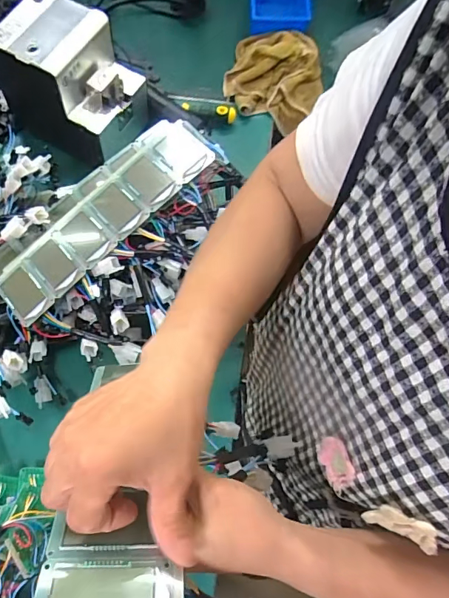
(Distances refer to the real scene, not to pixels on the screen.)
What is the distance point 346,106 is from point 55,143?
21.46 inches

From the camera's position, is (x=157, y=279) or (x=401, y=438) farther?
(x=157, y=279)

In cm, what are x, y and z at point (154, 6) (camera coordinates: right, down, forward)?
(-13.3, -48.6, 81.5)

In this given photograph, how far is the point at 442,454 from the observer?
22.6 cm

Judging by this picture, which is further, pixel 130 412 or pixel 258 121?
pixel 258 121

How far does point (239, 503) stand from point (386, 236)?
0.579 feet

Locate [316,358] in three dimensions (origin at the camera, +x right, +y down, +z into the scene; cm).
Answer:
(6.5, 5.0, 32.3)

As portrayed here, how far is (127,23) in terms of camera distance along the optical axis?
2.695 feet

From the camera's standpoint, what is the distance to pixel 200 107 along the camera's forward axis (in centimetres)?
75.2

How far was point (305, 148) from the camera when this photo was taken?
319 millimetres

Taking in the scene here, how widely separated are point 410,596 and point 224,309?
20.9 cm

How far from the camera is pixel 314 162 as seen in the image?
31.7 centimetres

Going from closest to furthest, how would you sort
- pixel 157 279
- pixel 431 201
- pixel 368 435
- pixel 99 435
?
pixel 99 435 → pixel 431 201 → pixel 368 435 → pixel 157 279

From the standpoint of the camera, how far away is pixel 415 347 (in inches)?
9.60

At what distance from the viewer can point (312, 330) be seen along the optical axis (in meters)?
0.322

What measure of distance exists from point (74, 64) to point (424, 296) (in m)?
0.572

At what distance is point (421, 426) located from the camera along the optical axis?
236 mm

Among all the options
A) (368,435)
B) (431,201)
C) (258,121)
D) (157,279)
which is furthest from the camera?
(258,121)

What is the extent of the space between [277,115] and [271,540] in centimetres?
69.2

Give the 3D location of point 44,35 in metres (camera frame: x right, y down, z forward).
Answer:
(-0.249, -0.342, 0.604)

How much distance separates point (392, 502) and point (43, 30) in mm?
688

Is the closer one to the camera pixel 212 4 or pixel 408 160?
pixel 408 160

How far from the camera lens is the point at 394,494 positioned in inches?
9.98
